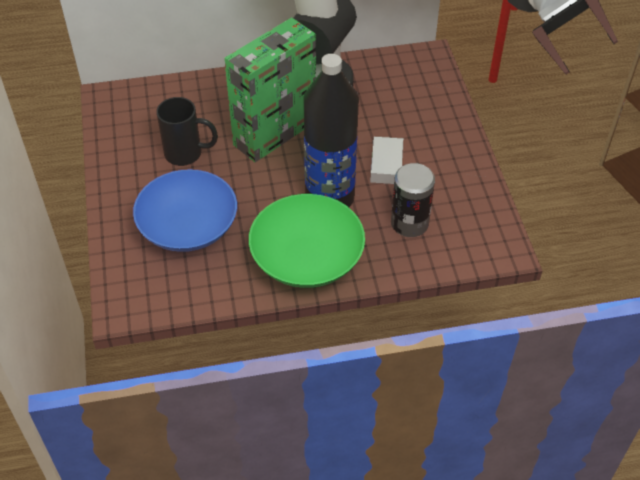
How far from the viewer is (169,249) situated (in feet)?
5.206

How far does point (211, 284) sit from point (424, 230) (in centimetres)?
37.2

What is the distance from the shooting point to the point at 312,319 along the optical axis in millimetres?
2502

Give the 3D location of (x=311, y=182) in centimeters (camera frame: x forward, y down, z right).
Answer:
(163.7, -9.8, -1.4)

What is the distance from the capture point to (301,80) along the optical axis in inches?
67.28

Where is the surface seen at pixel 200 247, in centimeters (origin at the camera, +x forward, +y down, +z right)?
(158.7, 1.2, -19.7)

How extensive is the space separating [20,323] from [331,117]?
0.672m

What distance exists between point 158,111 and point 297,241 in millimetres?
340

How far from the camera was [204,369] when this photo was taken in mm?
1043

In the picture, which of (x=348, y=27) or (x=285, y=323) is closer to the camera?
(x=348, y=27)

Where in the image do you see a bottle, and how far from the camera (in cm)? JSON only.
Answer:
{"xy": [331, 133], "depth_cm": 152.6}

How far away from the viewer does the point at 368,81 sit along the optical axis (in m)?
1.894

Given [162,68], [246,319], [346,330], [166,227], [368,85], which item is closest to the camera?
[246,319]

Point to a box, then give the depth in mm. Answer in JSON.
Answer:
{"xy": [270, 87], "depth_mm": 1655}

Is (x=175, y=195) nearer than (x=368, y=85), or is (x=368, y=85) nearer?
(x=175, y=195)

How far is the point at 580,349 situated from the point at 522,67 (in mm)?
2125

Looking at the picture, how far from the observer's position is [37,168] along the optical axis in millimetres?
2834

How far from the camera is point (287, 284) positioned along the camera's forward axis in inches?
60.71

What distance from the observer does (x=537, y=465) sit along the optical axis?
1.373 m
